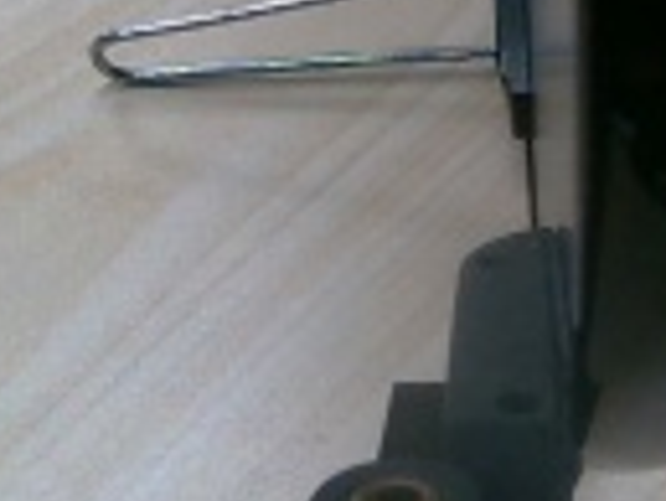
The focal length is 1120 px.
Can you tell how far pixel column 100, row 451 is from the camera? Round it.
17cm, roughly.
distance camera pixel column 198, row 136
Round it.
20cm.
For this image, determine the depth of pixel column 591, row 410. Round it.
Close to 8cm.
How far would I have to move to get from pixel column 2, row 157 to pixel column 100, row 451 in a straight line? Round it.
6cm
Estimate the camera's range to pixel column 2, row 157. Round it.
Approximately 20cm.
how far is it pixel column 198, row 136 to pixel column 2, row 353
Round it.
I'd say 5cm.
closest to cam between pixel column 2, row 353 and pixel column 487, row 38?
It looks like pixel column 2, row 353 is nearer.
